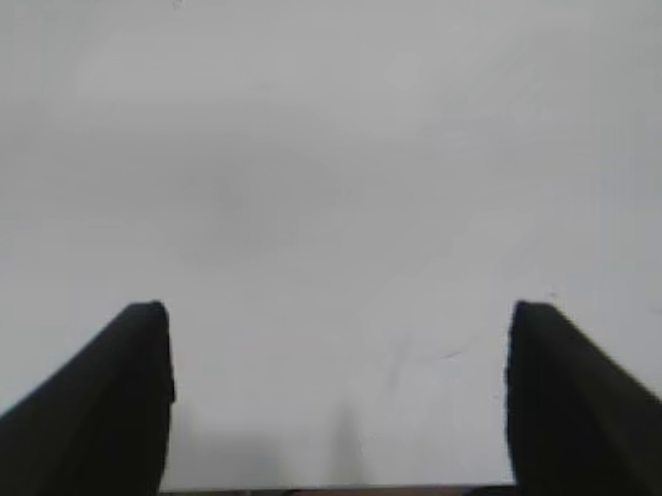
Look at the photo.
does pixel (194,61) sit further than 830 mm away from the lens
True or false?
False
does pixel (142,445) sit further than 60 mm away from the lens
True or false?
True
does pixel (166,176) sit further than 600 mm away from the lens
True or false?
False
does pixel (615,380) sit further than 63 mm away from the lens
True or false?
True
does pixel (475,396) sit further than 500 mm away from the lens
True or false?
False
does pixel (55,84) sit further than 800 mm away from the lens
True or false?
False
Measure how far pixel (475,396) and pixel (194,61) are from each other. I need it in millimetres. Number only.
176
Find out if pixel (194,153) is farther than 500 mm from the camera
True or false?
False
